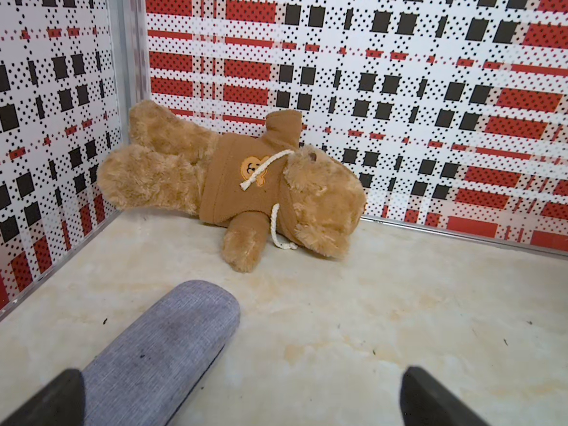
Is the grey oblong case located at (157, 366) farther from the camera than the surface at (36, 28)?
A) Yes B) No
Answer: B
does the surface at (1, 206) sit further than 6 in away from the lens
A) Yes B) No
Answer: A
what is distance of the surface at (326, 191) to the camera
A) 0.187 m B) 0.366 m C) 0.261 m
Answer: B
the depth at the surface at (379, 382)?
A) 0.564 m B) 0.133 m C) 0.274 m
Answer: C
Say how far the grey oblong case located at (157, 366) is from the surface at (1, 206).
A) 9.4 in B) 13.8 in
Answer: A
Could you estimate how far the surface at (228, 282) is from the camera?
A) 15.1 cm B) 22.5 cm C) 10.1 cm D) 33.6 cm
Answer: D
